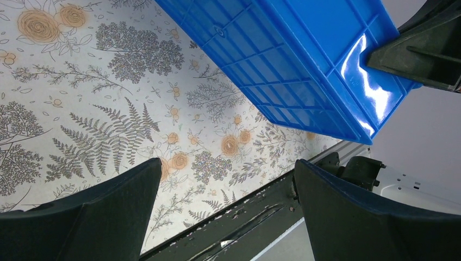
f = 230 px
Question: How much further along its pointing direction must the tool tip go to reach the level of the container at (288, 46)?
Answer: The container at (288, 46): 0.085 meters.

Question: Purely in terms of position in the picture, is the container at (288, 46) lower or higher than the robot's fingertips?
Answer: In the picture, the container at (288, 46) appears higher than the robot's fingertips.

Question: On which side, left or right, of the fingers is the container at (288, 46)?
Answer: right

